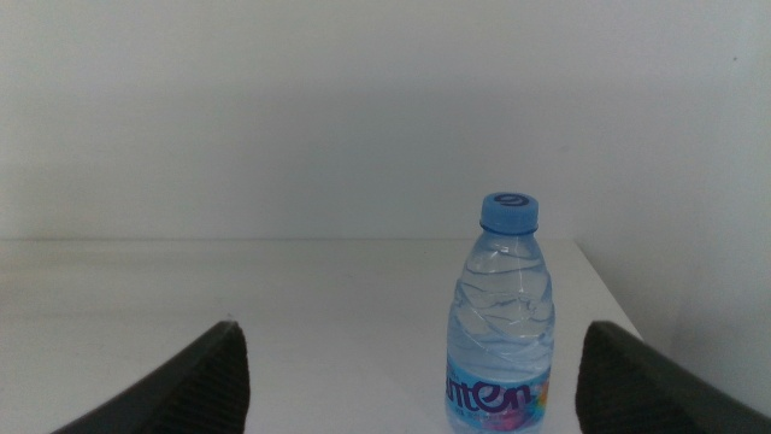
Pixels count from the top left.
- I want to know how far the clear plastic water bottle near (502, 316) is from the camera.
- 30.5 centimetres
